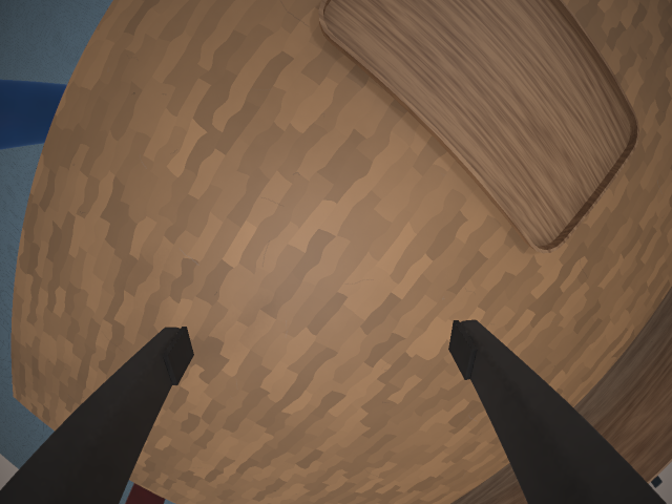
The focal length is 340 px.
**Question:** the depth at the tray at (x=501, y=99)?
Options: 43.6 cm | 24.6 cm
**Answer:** 24.6 cm

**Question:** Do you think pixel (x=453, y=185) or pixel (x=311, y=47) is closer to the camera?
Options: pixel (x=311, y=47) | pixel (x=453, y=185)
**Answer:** pixel (x=311, y=47)

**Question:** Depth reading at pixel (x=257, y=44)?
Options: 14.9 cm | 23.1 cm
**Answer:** 23.1 cm

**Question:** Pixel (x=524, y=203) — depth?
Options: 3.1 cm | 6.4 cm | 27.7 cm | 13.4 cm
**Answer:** 27.7 cm

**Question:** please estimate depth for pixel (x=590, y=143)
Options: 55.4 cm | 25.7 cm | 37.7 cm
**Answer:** 25.7 cm

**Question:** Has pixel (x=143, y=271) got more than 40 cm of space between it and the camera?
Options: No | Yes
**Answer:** No

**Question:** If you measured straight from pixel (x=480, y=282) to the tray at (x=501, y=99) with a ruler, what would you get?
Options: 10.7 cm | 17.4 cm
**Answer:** 17.4 cm

